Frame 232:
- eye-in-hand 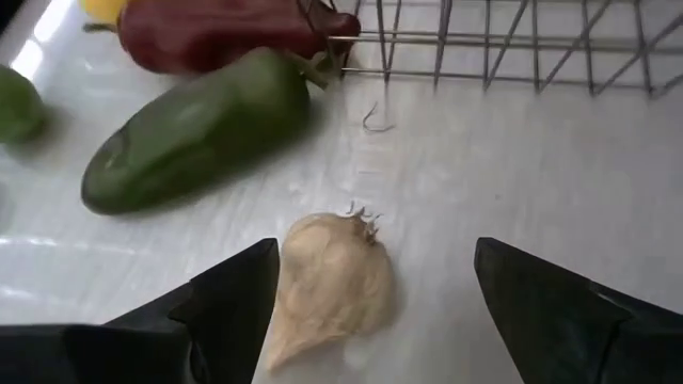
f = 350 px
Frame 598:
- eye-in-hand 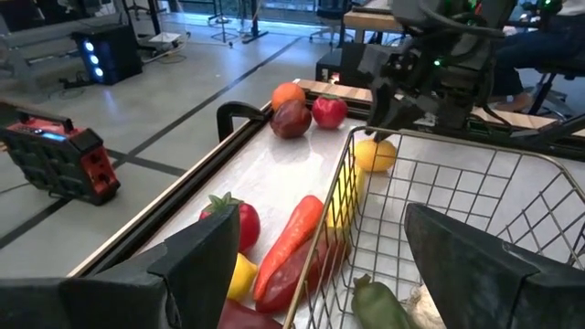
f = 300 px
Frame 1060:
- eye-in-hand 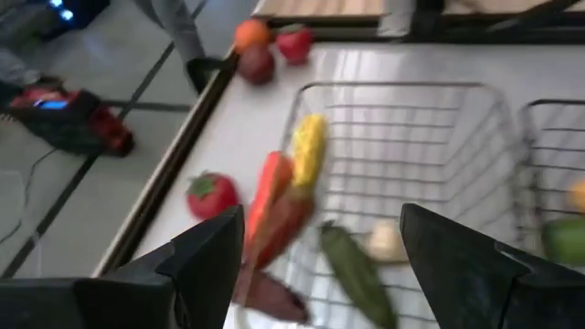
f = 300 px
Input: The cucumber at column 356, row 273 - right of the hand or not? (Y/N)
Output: Y.
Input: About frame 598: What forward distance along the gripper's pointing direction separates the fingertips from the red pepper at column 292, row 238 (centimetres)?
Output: Something like 19.4 cm.
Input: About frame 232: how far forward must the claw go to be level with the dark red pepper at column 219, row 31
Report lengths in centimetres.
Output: 9.6 cm in the pointing direction.
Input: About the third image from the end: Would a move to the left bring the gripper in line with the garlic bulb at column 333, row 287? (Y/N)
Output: Y.
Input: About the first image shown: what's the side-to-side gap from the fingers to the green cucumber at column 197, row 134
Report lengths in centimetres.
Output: About 7.5 cm to the left.
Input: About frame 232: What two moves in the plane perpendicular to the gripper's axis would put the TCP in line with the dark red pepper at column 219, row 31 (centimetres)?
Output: Slide 7.4 cm to the left and 7.4 cm up.
